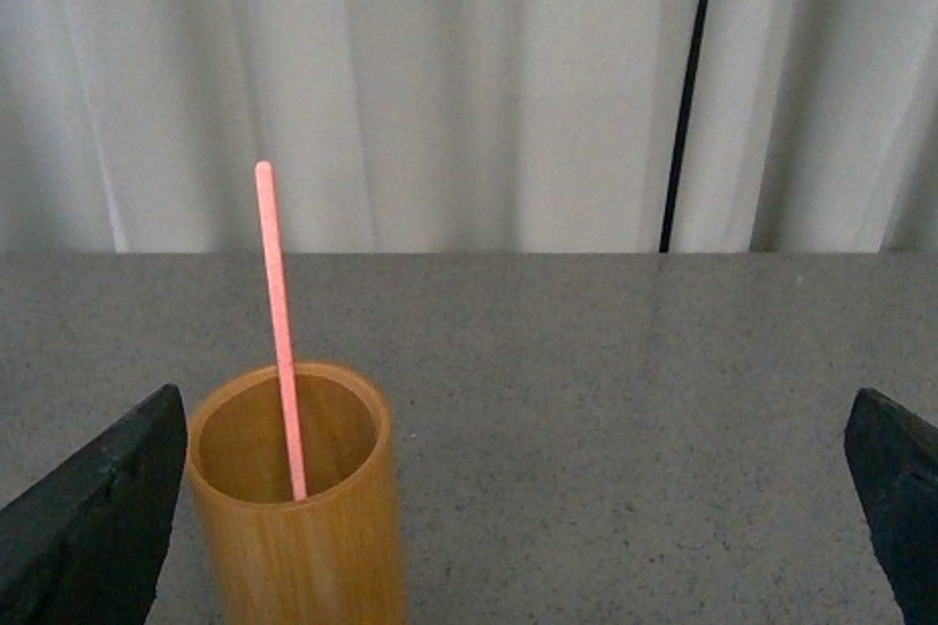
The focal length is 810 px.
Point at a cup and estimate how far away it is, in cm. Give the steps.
Location: (308, 571)
Opposite edges: (208, 541), (397, 527)
Span in pixels = sqrt((397 - 208)^2 + (541 - 527)^2) = 190 px
Physical span ≈ 7.1 cm
Depth = focal length * physical span / span in pixels = 810 * 7.1 / 190 = 30.3 cm
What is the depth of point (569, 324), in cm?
57.1
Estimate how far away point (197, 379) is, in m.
0.526
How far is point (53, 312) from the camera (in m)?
0.594
